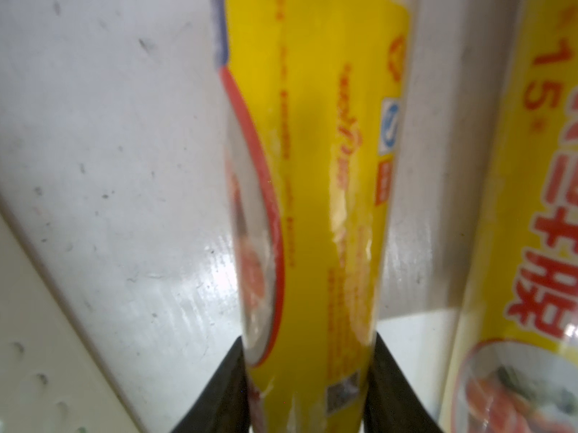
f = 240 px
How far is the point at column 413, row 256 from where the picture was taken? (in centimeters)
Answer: 9.3 cm
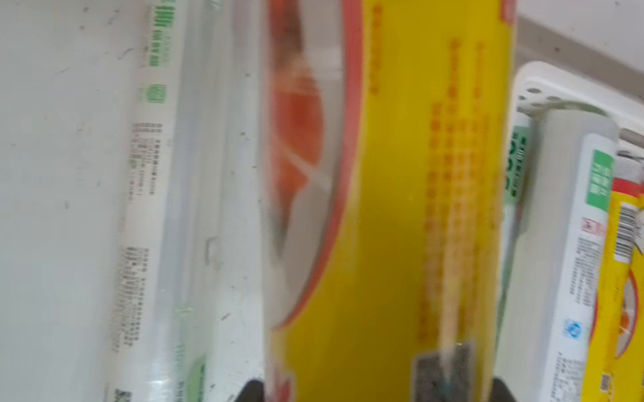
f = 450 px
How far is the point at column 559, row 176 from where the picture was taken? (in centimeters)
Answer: 24.9 cm
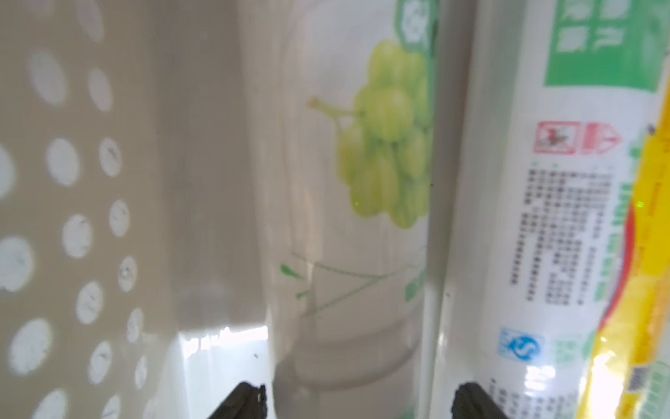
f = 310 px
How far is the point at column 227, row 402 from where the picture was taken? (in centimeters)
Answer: 8.4 cm
